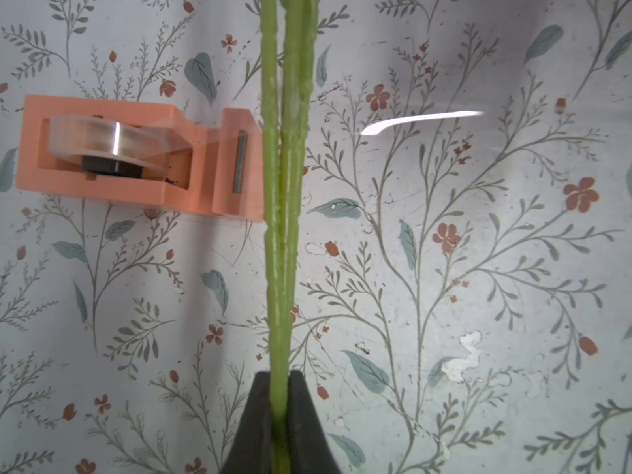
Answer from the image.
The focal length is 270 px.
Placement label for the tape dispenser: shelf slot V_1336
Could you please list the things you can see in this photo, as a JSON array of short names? ["tape dispenser", "roll of clear tape", "long green strands", "dark gripper fingers", "floral-patterned surface"]
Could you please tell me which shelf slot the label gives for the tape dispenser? Shelf slot V_1336
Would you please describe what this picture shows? Dark gripper fingers are at the bottom of the view, with long green strands running up from them over a pale floral-patterned surface where an orange-pink tape dispenser lies.
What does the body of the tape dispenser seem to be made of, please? It seems to be plastic.
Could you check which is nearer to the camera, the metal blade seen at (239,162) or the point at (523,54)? The metal blade seen at (239,162)
